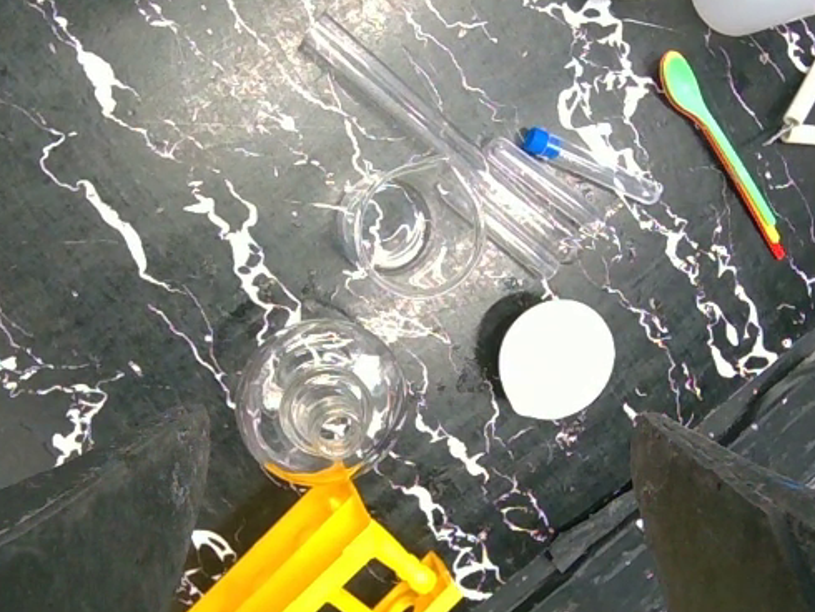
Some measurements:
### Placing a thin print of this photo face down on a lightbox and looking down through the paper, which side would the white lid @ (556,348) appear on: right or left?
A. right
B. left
B

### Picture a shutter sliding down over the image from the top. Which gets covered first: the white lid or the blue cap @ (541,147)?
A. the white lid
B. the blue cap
B

